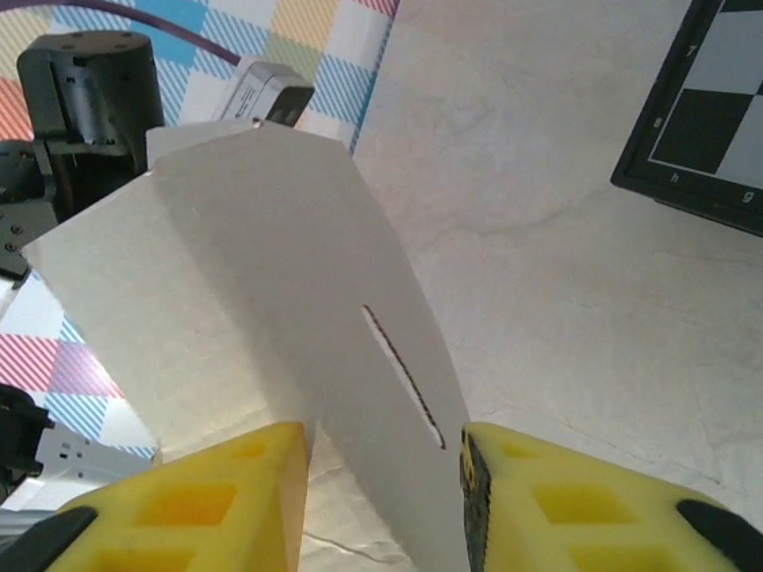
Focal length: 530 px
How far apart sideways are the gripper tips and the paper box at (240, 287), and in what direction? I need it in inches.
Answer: 1.0 inches left, approximately.
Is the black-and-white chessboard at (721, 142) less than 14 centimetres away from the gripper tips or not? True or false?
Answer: False.
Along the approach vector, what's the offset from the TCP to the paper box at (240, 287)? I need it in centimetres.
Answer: Estimated 1.4 centimetres.
